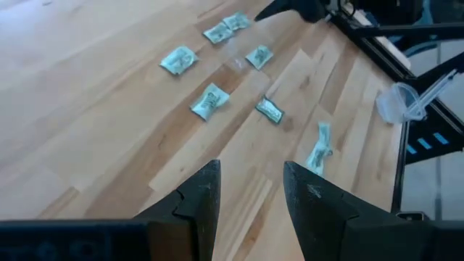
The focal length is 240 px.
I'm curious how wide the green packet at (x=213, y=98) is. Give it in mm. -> Maybe 30 millimeters.
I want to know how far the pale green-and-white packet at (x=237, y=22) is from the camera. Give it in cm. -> Close to 45.0 centimeters.
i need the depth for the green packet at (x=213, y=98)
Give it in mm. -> The camera is 349 millimeters from the green packet at (x=213, y=98).
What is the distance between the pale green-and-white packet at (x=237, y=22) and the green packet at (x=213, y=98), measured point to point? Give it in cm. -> Close to 19.4 centimeters.
